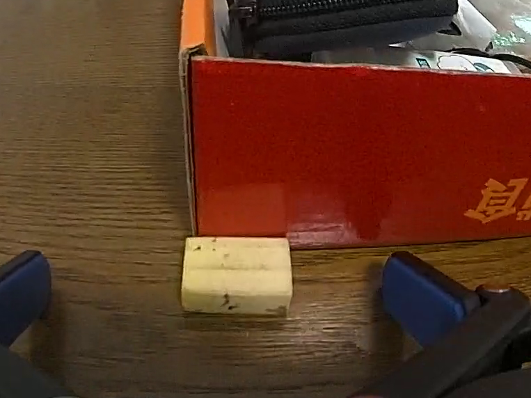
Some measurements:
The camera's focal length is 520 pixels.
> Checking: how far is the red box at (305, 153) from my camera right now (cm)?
13.6 centimeters
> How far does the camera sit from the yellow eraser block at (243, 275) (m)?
0.146 meters
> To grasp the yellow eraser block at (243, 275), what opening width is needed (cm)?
3.1 centimeters
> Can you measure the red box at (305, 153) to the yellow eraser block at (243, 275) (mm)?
40 millimeters
